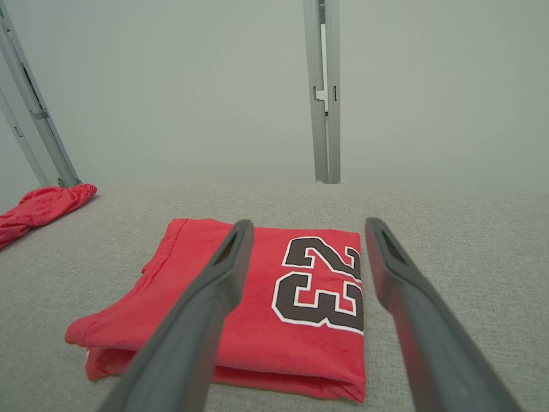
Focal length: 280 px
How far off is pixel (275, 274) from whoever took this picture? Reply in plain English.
24.6 cm or so.

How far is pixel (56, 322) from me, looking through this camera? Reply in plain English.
Pixel (56, 322) sits about 29.3 cm away.

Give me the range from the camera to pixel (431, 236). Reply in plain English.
Roughly 31.7 cm from the viewpoint.

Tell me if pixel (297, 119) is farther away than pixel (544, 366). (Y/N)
Y.

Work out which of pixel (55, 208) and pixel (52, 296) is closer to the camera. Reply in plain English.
Pixel (52, 296) is in front.

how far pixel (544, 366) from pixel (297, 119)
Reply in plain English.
Close to 70.6 cm.

